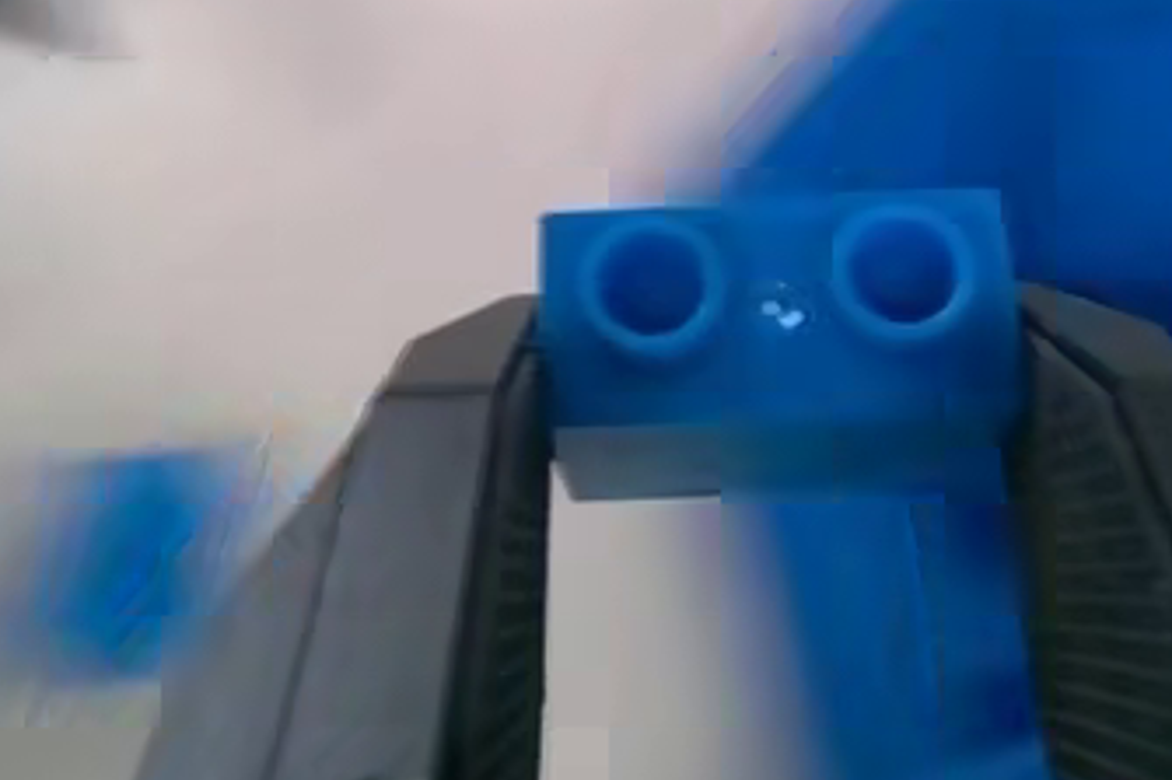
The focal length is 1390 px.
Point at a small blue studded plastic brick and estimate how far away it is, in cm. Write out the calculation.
Location: (778, 341)
Edge pixels: (544, 352), (1016, 333)
Size in the image = sqrt((1016 - 544)^2 + (352 - 333)^2) = 472 px
Physical size ≈ 3.1 cm
Distance from the camera = focal length * physical size / size in the image = 1390 * 3.1 / 472 = 9.1 cm
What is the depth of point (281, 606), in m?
0.065
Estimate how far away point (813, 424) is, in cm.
9.1
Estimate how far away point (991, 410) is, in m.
0.090
